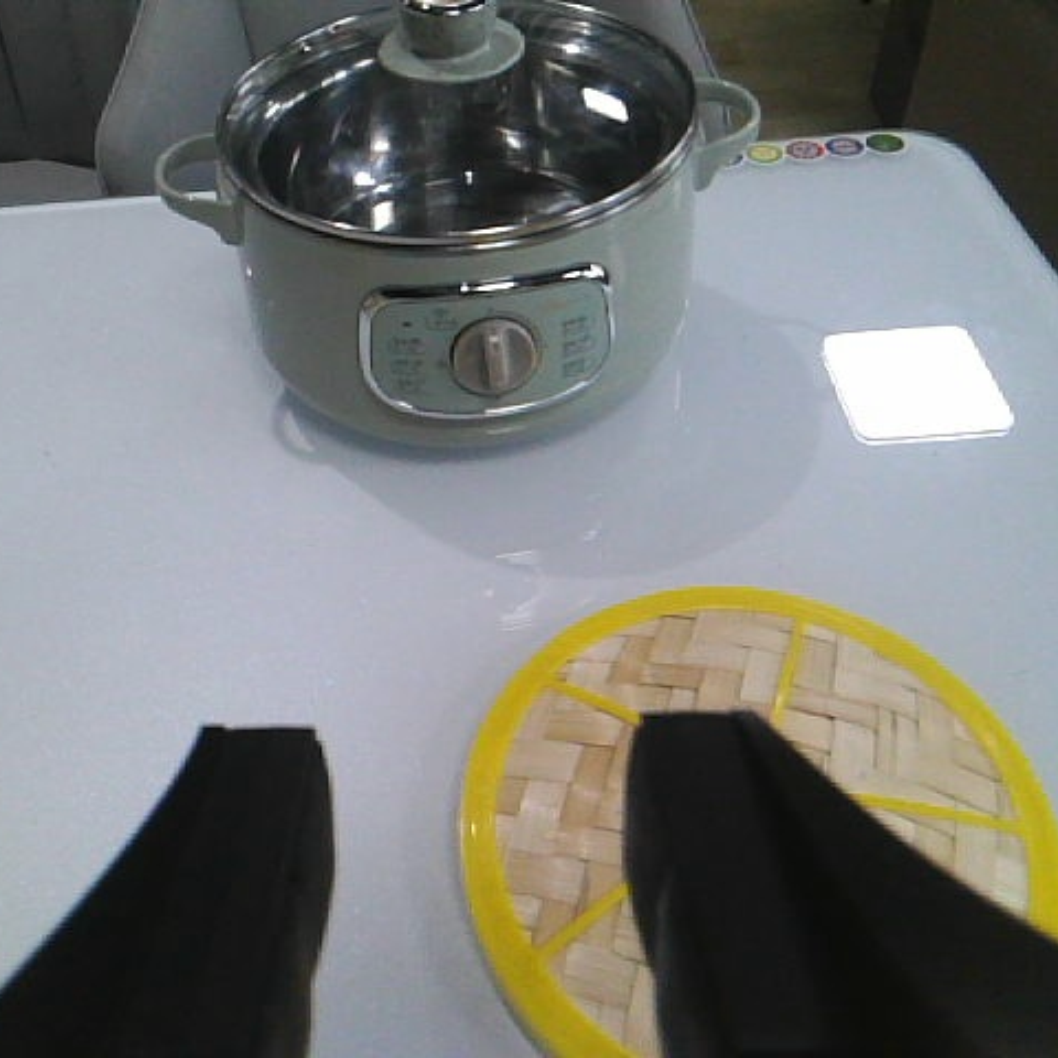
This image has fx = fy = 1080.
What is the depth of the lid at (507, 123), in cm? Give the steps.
True size ≈ 23.4 cm
Endpoints: (219, 123), (695, 123)
Size in the image = 695 - 219 = 476 px
Depth = focal length · true size / size in the image = 1080 · 23.4 / 476 = 53.1 cm
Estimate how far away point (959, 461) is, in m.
0.557
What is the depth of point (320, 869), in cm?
10.1
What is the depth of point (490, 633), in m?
0.502
